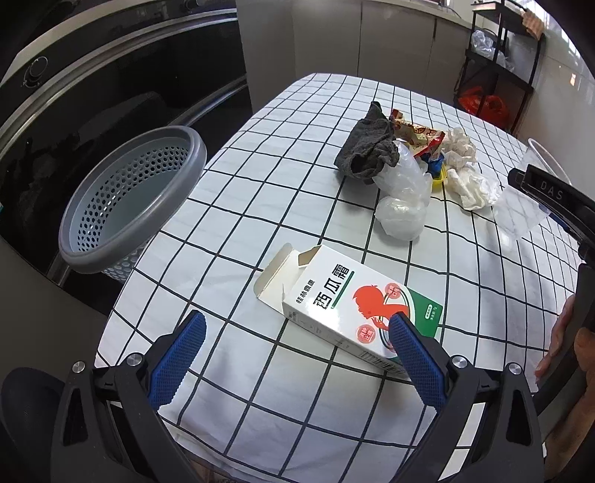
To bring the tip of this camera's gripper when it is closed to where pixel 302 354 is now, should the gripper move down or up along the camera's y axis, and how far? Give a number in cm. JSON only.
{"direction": "down", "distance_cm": 3.7}

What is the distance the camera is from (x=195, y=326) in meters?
0.096

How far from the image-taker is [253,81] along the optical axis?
0.734 m

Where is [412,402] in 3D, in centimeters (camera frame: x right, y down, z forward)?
(8.0, 10.7, 11.8)

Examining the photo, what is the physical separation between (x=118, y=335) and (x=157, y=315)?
52mm

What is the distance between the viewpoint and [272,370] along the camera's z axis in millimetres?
138

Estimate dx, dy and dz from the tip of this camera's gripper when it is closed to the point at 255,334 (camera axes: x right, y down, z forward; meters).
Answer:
(-0.030, 0.026, 0.021)

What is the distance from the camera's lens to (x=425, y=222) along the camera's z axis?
19.8 cm

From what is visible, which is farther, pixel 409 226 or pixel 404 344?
pixel 409 226

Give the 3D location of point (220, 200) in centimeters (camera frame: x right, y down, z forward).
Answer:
(-8.1, -5.1, 22.5)

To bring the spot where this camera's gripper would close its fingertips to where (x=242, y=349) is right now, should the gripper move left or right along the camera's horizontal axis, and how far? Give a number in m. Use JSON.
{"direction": "left", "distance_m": 0.039}

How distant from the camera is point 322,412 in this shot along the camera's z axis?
0.397 ft

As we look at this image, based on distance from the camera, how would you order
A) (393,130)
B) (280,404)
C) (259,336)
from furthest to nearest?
(393,130) > (259,336) > (280,404)

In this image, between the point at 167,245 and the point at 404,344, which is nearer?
the point at 404,344

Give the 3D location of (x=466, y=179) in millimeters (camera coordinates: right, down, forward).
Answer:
(197, -81, 205)

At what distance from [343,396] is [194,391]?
0.339ft

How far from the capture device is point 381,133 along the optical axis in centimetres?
19.0

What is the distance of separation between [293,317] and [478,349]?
0.156 meters

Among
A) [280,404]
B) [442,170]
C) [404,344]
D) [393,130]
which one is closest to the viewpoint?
[404,344]

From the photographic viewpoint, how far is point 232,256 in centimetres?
18.8

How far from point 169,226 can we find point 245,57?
32.03 inches

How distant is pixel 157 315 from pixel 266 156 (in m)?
0.213

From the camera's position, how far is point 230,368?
0.138m

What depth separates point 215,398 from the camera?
12.5cm

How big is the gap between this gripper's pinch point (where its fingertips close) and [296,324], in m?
0.031

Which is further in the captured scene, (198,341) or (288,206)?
(288,206)

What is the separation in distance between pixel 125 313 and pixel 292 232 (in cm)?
17.5
